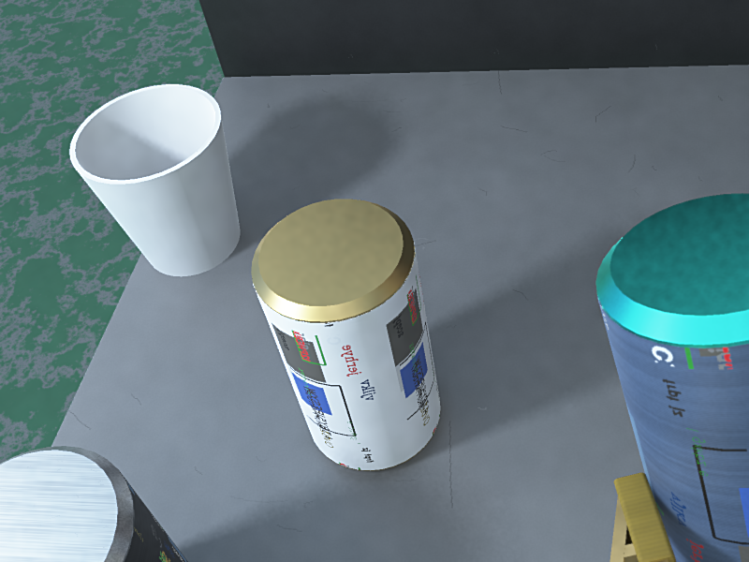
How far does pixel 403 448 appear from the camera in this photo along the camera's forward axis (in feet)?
1.286

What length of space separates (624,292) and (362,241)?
0.535 ft

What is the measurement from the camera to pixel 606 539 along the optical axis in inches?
14.42

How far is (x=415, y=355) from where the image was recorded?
1.169 feet

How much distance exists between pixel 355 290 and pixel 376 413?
0.233ft

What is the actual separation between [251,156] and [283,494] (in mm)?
257

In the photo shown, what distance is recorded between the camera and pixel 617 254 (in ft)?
0.645

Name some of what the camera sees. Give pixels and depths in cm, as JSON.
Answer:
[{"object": "cup", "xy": [173, 200], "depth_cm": 45.4}]

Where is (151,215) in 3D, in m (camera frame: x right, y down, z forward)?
(-0.121, -0.035, 0.460)

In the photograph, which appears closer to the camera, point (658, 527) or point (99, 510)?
point (658, 527)

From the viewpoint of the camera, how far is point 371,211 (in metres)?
0.346

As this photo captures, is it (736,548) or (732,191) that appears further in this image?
(732,191)

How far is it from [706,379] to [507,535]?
0.722 feet

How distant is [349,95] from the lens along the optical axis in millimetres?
606

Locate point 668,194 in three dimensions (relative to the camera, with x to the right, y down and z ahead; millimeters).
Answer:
(172, -51, 496)

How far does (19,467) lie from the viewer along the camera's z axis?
0.303 m

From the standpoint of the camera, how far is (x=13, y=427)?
1362 millimetres
